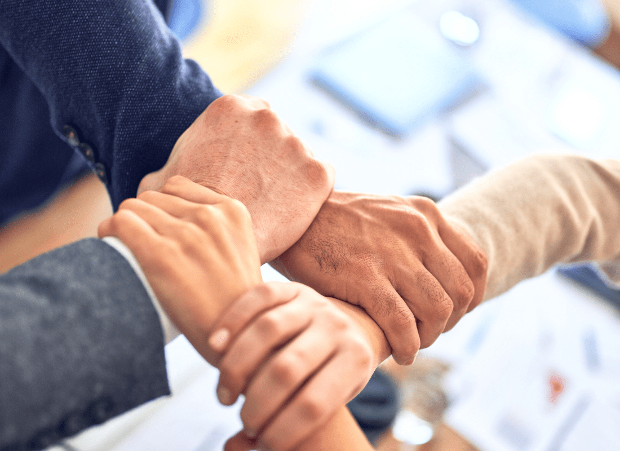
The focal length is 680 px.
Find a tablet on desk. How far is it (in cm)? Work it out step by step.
Pixel: (395, 74)
Edges: (311, 74), (476, 75)
Size in pixels = √((476 - 311)² + (75 - 74)²) = 165 px
Actual size ≈ 23.0 cm
Distance = focal length · actual size / size in pixels = 680 · 23.0 / 165 = 94.8 cm
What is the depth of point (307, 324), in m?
0.411
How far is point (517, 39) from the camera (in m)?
1.130
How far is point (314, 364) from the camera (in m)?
0.394
